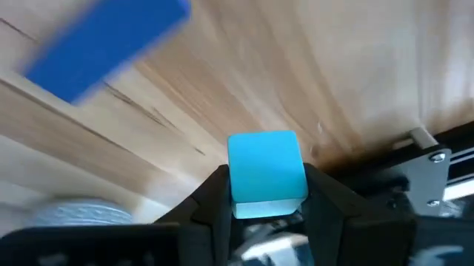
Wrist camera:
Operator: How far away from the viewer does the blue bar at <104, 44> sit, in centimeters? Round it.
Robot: About 11 cm from the camera.
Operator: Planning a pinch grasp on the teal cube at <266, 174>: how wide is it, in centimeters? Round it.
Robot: Somewhere near 3 cm.
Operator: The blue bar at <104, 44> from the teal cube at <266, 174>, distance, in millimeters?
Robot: Straight line: 91 mm.
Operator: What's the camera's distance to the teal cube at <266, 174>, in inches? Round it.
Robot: Its depth is about 4 in.
